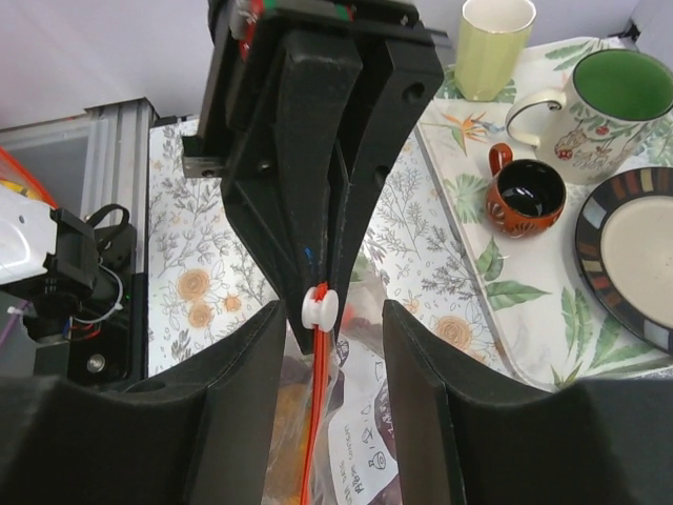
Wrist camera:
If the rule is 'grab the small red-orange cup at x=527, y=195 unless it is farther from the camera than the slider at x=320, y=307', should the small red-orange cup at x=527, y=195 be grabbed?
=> no
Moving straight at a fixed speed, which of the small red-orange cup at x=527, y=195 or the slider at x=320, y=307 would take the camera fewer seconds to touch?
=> the slider
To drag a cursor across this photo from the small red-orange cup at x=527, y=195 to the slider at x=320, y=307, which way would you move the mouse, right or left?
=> left
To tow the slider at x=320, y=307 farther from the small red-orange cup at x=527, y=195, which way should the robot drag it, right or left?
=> left
